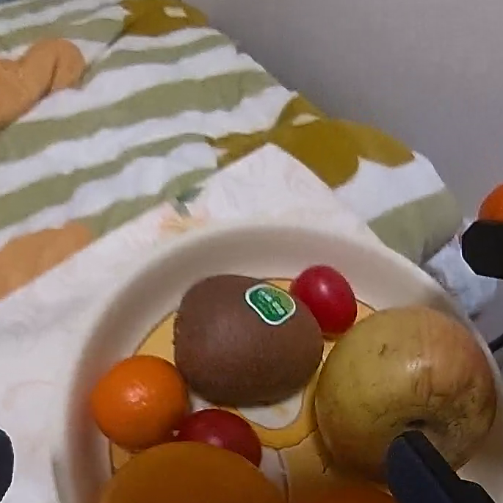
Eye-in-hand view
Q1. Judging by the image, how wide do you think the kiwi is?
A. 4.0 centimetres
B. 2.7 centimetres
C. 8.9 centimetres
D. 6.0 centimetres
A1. D. 6.0 centimetres

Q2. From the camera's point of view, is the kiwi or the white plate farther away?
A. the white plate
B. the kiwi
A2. A. the white plate

